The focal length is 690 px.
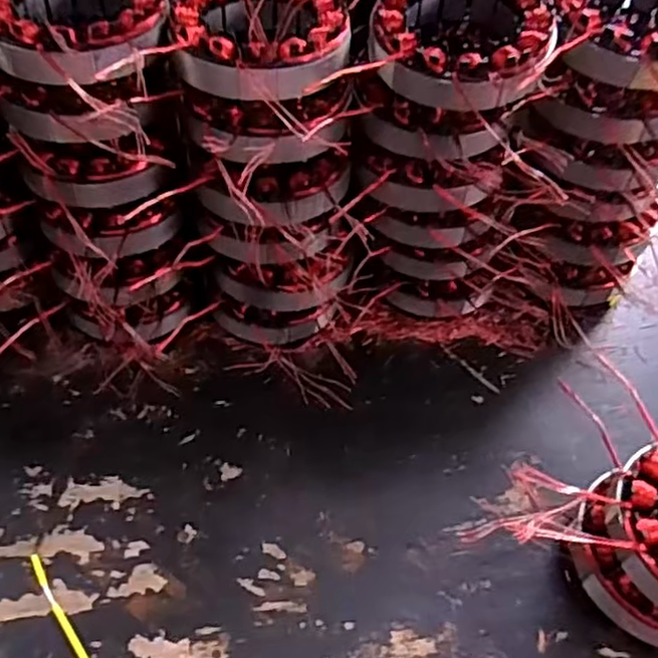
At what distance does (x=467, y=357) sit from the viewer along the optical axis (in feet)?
1.462

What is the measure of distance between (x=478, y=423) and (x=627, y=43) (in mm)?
217

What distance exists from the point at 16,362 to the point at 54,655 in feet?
0.578

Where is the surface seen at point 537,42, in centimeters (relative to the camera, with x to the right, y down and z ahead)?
(9.7, -13.3, 32.2)

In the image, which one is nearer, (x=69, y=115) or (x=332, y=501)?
(x=69, y=115)

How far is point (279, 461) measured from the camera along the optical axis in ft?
1.286

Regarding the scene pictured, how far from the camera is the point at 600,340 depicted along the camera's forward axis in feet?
1.518

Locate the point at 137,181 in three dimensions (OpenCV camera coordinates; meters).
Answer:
(-0.102, -0.079, 0.362)

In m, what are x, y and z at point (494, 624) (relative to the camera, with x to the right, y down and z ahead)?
(0.082, 0.147, 0.346)

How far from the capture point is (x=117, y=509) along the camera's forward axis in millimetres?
367

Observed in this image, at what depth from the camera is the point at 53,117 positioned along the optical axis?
324mm

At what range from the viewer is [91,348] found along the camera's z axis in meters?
0.428

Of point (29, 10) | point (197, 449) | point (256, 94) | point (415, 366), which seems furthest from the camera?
point (415, 366)

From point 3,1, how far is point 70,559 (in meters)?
0.274

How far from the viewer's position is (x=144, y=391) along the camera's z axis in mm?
410

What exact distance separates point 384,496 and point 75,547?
0.166 m

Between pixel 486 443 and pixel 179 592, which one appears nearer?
pixel 179 592

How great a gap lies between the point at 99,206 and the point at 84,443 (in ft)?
0.442

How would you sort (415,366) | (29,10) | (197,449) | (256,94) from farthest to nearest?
(415,366)
(197,449)
(29,10)
(256,94)

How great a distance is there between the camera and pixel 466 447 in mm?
408

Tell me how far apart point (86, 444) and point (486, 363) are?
24.9 centimetres

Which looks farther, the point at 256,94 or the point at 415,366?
the point at 415,366

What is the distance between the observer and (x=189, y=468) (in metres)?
0.385
